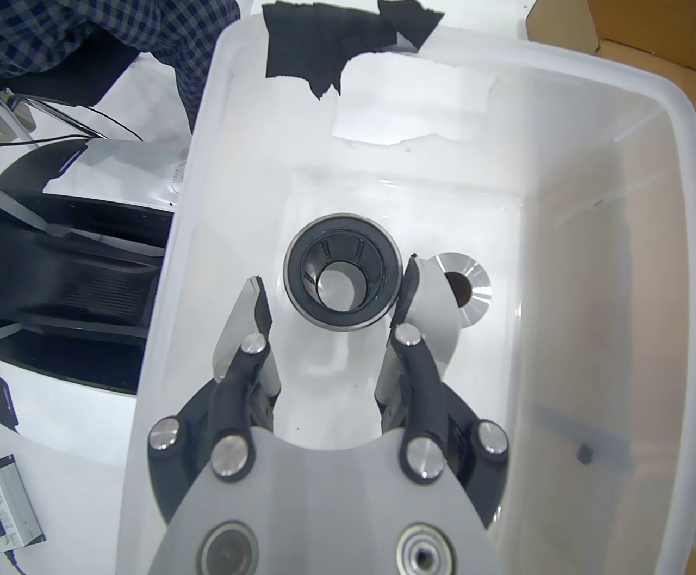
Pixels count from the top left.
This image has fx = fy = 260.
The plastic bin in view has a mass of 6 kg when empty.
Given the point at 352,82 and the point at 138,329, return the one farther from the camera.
the point at 138,329
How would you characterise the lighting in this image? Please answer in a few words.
Bright indoor lighting.
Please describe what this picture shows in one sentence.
A two-fingered robotic gripper reaches into a translucent white plastic bin that contains a dark ring-shaped part and a shiny silver disc with a central hole.
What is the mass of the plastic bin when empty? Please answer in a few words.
6 kg
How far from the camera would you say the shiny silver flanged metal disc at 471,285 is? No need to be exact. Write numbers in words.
thirteen centimetres
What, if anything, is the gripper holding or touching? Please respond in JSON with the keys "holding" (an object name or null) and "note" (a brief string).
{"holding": null, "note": "The fingers are open on either side of a dark ring-shaped part; the right finger is very close to it and may be touching it."}
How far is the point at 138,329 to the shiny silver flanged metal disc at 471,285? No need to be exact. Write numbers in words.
fifty-nine centimetres
